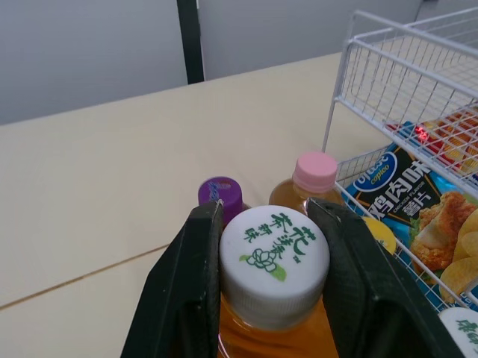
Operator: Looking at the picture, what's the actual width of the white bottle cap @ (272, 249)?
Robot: About 2.7cm.
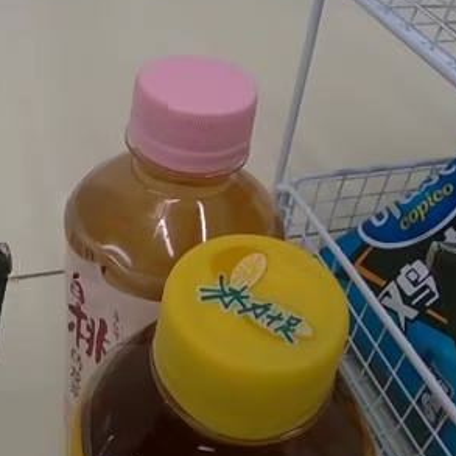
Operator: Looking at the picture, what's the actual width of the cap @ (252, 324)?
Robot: About 2.7cm.
